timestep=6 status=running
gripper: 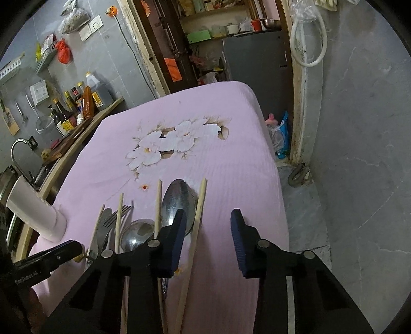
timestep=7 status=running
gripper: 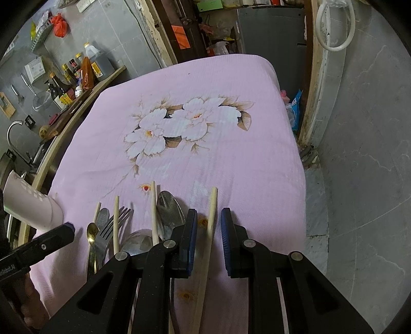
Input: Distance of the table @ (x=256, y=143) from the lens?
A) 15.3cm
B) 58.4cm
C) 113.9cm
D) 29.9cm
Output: A
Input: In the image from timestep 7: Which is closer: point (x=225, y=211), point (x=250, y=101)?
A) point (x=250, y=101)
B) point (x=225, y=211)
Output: B
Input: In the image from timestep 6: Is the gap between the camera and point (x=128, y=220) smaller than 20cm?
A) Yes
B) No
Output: A
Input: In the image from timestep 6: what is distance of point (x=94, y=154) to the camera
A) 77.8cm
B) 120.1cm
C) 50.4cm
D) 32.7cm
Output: D
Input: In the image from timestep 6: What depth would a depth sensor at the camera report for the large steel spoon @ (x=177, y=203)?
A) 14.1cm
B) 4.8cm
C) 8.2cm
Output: A
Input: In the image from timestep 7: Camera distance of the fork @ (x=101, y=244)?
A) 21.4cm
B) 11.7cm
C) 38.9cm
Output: B
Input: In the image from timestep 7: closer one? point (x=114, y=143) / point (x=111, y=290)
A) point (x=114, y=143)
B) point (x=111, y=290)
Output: B
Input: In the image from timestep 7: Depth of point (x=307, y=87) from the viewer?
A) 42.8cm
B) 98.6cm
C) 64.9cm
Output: C
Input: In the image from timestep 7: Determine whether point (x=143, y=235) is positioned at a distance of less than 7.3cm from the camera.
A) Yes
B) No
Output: B
